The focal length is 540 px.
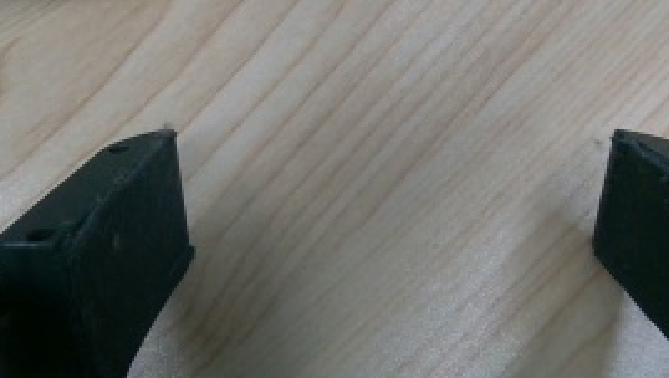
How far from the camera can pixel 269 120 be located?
0.114 metres

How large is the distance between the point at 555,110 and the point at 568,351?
0.163 feet

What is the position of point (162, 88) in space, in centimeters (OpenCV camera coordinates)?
(-3.7, -2.2, 11.8)

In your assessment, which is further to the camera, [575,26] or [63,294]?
[575,26]

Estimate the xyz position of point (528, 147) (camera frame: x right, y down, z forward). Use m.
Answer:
(0.040, -0.008, 0.109)

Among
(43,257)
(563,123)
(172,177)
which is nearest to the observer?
(43,257)

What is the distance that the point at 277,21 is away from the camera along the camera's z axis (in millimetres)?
124

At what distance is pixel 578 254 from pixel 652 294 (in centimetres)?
2.6

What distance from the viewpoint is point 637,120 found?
0.111m

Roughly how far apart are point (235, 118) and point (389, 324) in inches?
2.08

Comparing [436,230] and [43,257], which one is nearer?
[43,257]

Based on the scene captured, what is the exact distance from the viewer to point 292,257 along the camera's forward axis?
0.334ft

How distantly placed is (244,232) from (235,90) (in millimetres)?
32

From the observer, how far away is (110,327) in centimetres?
7.0

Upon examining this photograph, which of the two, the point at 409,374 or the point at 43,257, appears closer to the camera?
the point at 43,257

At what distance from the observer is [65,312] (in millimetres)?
64

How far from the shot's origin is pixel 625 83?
11.5cm

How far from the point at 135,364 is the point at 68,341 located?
0.107 feet

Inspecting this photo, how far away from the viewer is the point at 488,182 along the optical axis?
4.20 inches

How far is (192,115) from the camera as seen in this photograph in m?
0.115

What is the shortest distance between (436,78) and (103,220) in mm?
76

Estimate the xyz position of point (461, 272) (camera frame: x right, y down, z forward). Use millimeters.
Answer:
(24, 15, 100)

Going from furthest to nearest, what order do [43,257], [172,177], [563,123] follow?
[563,123] → [172,177] → [43,257]
